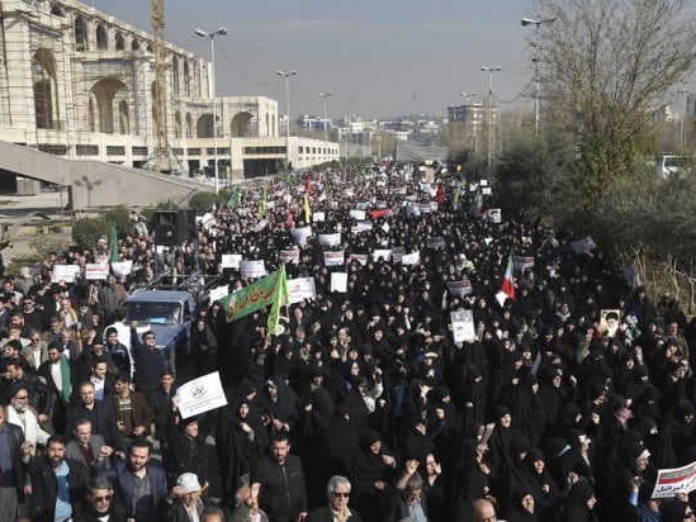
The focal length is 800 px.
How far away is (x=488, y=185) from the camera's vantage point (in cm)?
4521

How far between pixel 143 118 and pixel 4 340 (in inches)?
2392

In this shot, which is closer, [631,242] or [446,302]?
[446,302]

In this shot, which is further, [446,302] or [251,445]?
[446,302]

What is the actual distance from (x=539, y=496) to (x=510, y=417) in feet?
4.00

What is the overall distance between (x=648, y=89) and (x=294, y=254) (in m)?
12.1

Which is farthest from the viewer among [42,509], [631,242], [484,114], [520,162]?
[484,114]

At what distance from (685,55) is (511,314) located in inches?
550

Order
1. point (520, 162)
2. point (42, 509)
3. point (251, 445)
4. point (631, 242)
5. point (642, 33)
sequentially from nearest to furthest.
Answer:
point (42, 509) → point (251, 445) → point (631, 242) → point (642, 33) → point (520, 162)

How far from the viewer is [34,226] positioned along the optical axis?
3469cm

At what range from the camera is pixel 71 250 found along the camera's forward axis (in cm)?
2339

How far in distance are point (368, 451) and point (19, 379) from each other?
3.54 m

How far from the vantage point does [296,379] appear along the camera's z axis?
913 cm

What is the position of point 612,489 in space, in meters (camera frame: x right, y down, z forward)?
(2.05, 1.78, 6.23)

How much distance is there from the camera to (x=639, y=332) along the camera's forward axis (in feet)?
38.8

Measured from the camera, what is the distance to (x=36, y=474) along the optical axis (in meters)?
5.68

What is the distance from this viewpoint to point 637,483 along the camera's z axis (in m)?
5.96

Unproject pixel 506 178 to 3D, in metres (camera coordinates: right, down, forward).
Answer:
(6.51, -3.41, 32.97)

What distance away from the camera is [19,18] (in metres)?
48.3

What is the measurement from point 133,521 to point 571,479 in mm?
3213

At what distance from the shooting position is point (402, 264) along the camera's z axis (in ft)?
57.7

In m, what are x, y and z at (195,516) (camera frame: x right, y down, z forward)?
(-1.00, 1.68, 5.24)
